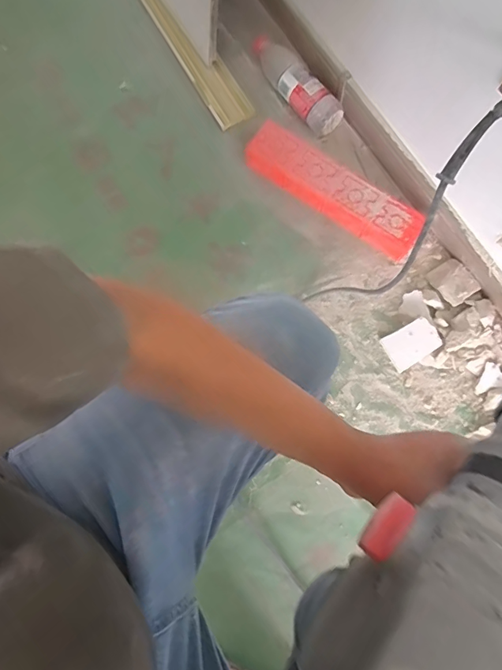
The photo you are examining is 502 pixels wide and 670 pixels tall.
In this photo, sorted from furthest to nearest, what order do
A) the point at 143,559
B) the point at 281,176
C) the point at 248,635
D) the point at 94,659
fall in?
the point at 281,176 > the point at 248,635 > the point at 143,559 > the point at 94,659

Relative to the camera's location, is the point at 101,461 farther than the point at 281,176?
No

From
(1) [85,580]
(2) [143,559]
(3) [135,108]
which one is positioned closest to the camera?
(1) [85,580]

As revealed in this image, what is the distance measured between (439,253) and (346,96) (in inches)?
12.87

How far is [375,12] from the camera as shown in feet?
2.157

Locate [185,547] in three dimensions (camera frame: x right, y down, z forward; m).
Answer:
(-0.063, 0.206, 0.414)

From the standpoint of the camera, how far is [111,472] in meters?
0.396

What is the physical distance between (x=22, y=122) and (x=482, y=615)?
1.186 m

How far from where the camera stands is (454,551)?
22.5cm

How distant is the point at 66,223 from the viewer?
0.795 meters

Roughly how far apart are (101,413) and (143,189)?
21.91 inches

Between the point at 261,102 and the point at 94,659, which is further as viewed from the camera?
the point at 261,102

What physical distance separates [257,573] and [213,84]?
88.8 centimetres

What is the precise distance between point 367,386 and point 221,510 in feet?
1.329

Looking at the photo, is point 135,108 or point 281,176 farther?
point 135,108

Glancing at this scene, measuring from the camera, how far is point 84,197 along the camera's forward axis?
2.696ft

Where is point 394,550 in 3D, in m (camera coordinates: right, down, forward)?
(0.082, 0.122, 0.243)

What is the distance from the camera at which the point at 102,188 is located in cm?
82.5

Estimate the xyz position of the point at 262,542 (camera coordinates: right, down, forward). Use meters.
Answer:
(0.019, 0.350, 0.719)

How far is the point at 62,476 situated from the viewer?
414mm

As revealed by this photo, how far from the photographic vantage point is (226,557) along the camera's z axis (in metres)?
0.717

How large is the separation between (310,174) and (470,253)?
30.4 cm

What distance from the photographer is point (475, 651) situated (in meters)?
0.205
